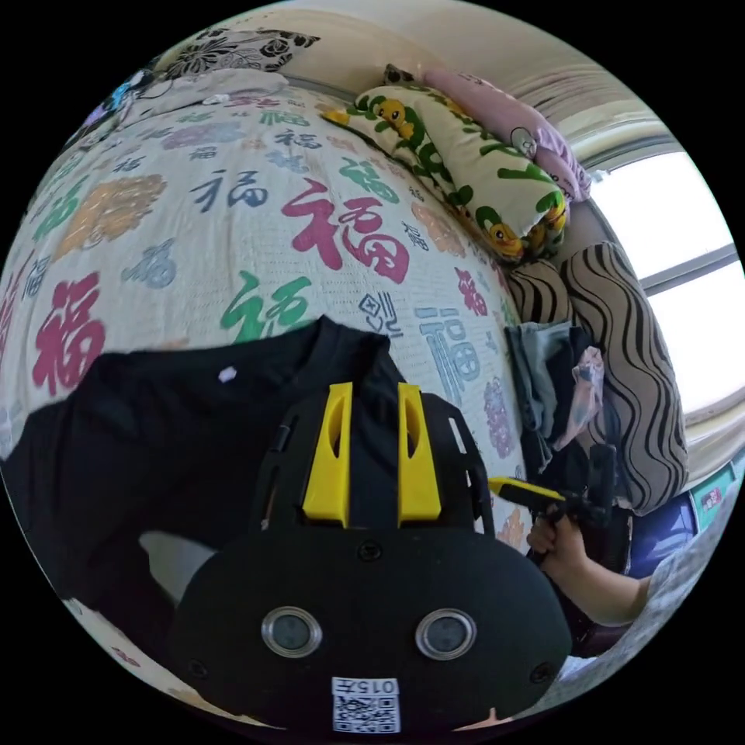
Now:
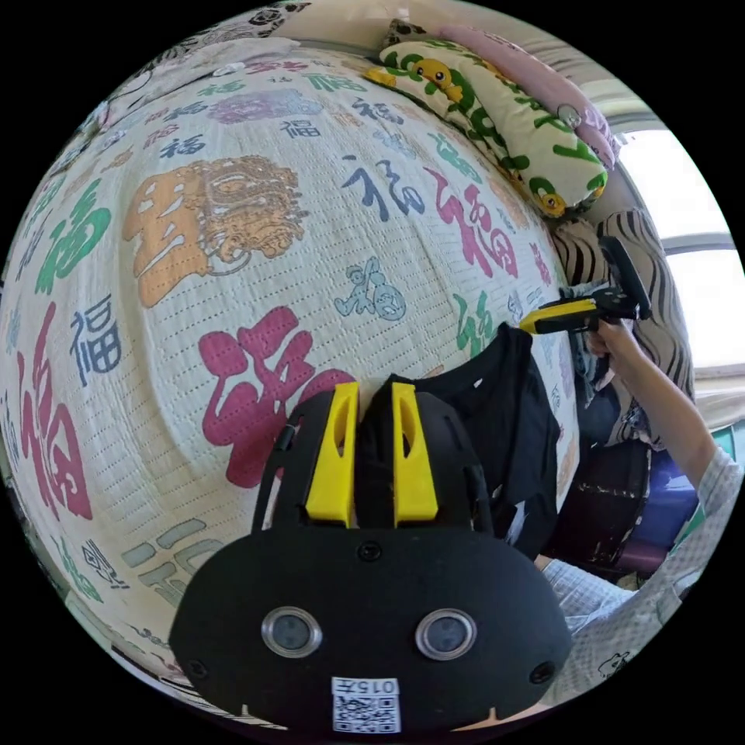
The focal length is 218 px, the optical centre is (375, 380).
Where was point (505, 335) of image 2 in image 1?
[327, 329]
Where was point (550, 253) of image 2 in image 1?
[500, 293]
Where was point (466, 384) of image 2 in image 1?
[212, 368]
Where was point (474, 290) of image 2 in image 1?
[295, 276]
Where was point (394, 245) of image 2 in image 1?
[205, 231]
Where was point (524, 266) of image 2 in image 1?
[430, 280]
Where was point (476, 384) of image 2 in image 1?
[234, 374]
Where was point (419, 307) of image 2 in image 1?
[196, 282]
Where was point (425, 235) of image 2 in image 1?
[250, 224]
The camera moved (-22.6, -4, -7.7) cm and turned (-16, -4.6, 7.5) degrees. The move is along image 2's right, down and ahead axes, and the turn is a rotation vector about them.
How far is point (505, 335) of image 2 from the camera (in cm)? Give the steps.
Same point in image 1: (327, 329)
Lens distortion: too large to triangulate
Depth by eye ≈ 27.3 cm
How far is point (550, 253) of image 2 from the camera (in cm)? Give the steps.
Same point in image 1: (500, 293)
Lens distortion: too large to triangulate
Depth by eye ≈ 53.3 cm
